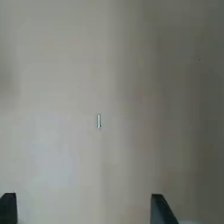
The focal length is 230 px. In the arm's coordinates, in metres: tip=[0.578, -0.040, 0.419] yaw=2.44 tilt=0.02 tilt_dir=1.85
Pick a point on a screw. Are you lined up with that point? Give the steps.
Screw: pixel (99, 121)
Spot straight below the gripper: (94, 120)
Error right in the image ≈ 0.011 m
Error up in the image ≈ -0.002 m
Image right, in the arm's axes = (cos(yaw), sin(yaw)) = (cos(2.44), sin(2.44)) = (-0.764, 0.645)
Image up, in the arm's axes = (-sin(yaw), cos(yaw)) = (-0.645, -0.764)
Move = error right × image right + error up × image up = 0.011 × (-0.764, 0.645) + (-0.002) × (-0.645, -0.764) = (-0.007, 0.009) m
New position = tip + move = (0.578, -0.040) + (-0.007, 0.009) = (0.571, -0.031) m
Length of the move = √((-0.007)² + 0.009²) = 0.011 m
Lined up (within 0.02 m)? 0.011 < 0.02, so yes
